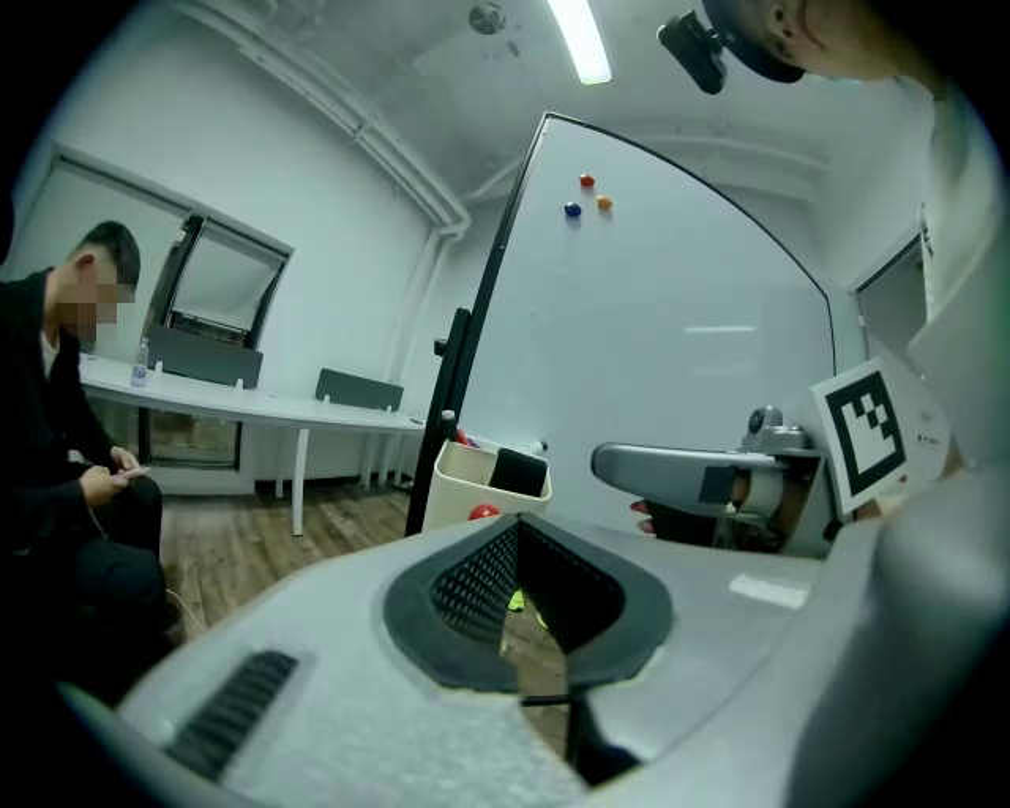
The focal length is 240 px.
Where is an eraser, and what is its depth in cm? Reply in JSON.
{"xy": [519, 469], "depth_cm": 23.4}
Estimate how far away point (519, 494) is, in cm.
22.0
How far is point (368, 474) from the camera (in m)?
2.038
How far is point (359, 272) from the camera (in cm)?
167.1
